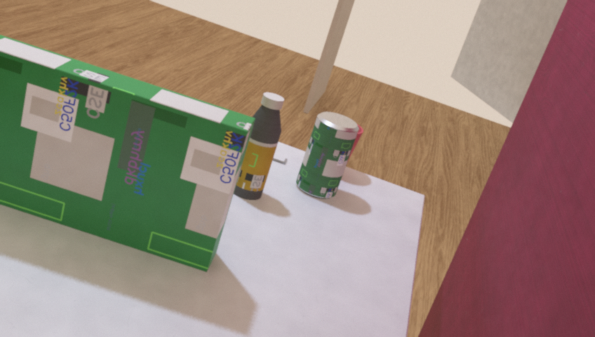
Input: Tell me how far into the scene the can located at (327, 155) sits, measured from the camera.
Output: 106.0 centimeters or so.
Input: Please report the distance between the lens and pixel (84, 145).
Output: The depth is 77.8 centimeters.
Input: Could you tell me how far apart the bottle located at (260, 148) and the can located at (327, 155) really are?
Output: I'd say 12.2 centimeters.
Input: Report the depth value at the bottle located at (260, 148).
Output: Depth: 98.6 centimeters.
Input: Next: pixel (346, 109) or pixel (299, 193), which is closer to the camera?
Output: Pixel (299, 193).
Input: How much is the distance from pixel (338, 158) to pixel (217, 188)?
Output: Estimated: 32.7 centimeters.
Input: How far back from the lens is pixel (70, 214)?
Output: Depth: 81.1 centimeters.
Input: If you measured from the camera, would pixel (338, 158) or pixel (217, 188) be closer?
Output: Should be pixel (217, 188).
